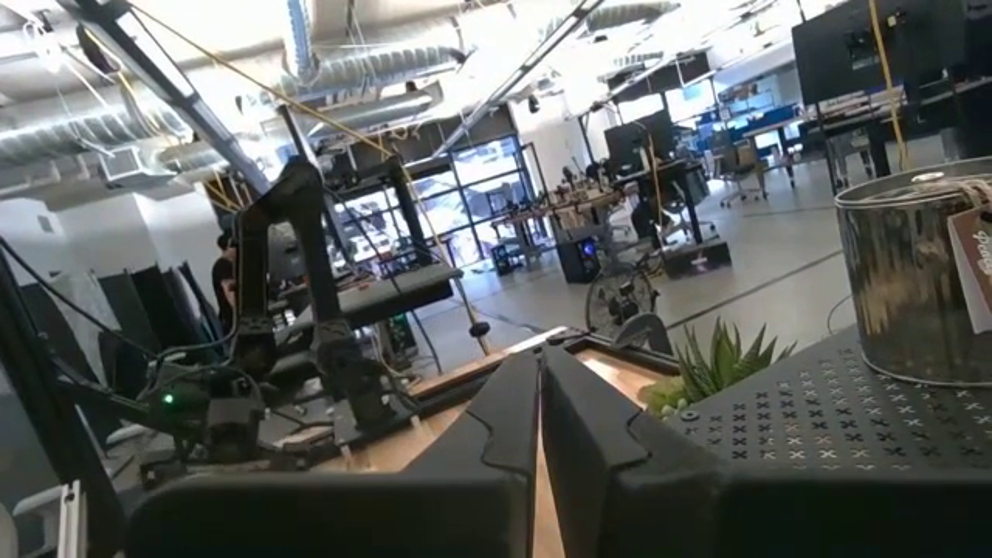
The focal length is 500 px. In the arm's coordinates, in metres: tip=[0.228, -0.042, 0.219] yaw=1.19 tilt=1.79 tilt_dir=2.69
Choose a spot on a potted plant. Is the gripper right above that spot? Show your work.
Potted plant: at (715, 371)
Spot straight below the gripper: below the picture
Gap right in the picture ≈ 0.133 m
Gap up in the picture ≈ 0.281 m
Picture right, in the arm's axes = (cos(yaw), sin(yaw)) = (cos(1.19), sin(1.19)) = (0.372, 0.928)
Picture up, in the arm's axes = (-sin(yaw), cos(yaw)) = (-0.928, 0.372)
Move = gap right · picture right + gap up · picture up = 0.133 · (0.372, 0.928) + 0.281 · (-0.928, 0.372) = (-0.211, 0.228) m
Goal = tip + move = (0.228, -0.042) + (-0.211, 0.228) = (0.017, 0.186) m
Length of the move = √((-0.211)² + 0.228²) = 0.311 m
Lined up (within 0.02 m)? 0.311 ≥ 0.02, so no
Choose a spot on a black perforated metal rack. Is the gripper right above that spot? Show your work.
Black perforated metal rack: at (817, 413)
Spot straight below the gripper: below the picture
Gap right in the picture ≈ 0.124 m
Gap up in the picture ≈ 0.127 m
Picture right, in the arm's axes = (cos(yaw), sin(yaw)) = (cos(1.19), sin(1.19)) = (0.372, 0.928)
Picture up, in the arm's axes = (-sin(yaw), cos(yaw)) = (-0.928, 0.372)
Move = gap right · picture right + gap up · picture up = 0.124 · (0.372, 0.928) + 0.127 · (-0.928, 0.372) = (-0.072, 0.162) m
Goal = tip + move = (0.228, -0.042) + (-0.072, 0.162) = (0.156, 0.120) m
Length of the move = √((-0.072)² + 0.162²) = 0.177 m
Lined up (within 0.02 m)? 0.177 ≥ 0.02, so no
